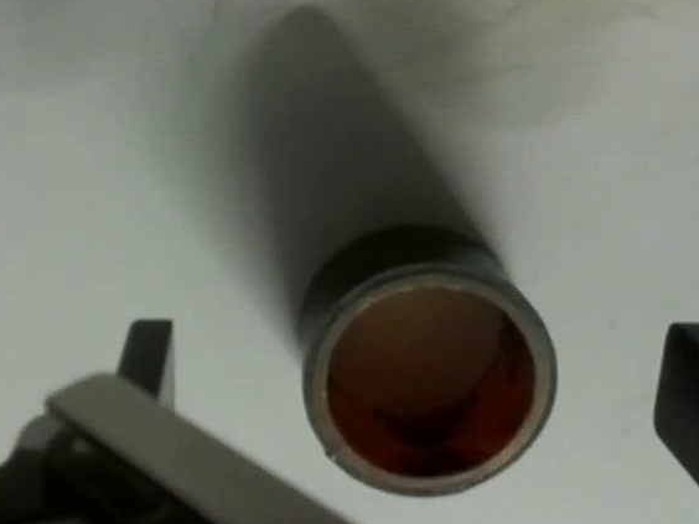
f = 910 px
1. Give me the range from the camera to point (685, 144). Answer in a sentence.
From where the picture was taken, point (685, 144) is about 18.5cm away.
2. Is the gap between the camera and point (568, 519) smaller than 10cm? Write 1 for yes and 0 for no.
0
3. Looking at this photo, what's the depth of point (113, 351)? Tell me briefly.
The camera sees point (113, 351) at a depth of 18.9cm.
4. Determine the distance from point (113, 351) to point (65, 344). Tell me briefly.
Going straight from point (113, 351) to point (65, 344) covers 1.0cm.
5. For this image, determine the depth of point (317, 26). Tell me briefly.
Measured from the camera, point (317, 26) is 17.2cm away.
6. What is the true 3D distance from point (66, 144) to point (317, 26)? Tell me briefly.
Between point (66, 144) and point (317, 26), the distance is 5.5cm.
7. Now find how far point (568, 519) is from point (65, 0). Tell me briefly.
Measured in 3D, the distance from point (65, 0) to point (568, 519) is 15.3cm.
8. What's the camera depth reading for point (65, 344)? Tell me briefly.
The image puts point (65, 344) at a depth of 18.8cm.
